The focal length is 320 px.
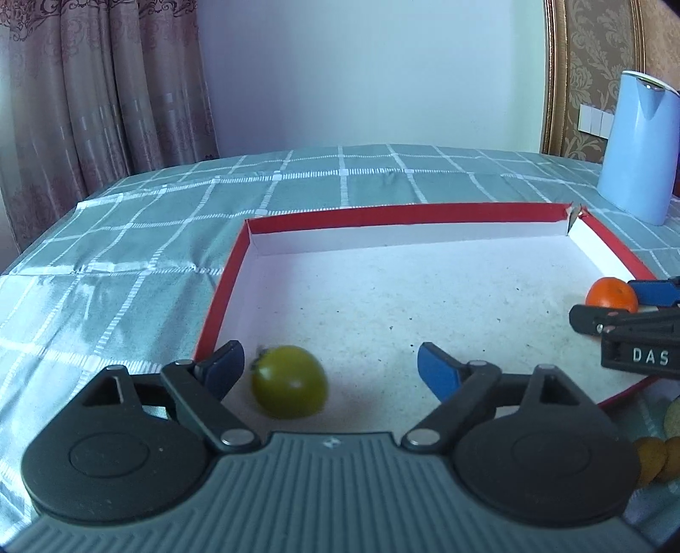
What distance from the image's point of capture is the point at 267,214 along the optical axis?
33.2 cm

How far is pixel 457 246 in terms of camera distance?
9.93 inches

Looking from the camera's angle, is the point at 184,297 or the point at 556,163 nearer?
the point at 184,297

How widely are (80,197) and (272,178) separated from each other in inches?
25.16

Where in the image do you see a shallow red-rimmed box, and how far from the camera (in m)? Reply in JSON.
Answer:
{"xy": [225, 294], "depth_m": 0.184}

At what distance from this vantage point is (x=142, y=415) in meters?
0.06

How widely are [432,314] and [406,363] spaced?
44 millimetres

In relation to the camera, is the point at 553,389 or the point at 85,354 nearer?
the point at 553,389

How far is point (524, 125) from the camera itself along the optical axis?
2.773 ft

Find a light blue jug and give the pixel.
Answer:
(638,149)

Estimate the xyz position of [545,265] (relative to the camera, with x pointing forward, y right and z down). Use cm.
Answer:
(22.6, 18.4, -0.3)

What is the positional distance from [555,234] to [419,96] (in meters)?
0.85

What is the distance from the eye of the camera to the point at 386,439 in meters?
0.06

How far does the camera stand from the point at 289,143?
1.12 meters

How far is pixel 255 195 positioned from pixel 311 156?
0.17 metres

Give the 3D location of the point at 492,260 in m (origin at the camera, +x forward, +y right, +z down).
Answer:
(0.235, 0.132, -0.007)

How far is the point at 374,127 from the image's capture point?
1016mm

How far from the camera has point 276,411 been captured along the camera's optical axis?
130 mm

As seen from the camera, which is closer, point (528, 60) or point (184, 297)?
point (184, 297)

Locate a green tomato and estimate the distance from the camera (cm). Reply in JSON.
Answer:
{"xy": [290, 382], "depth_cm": 12.7}
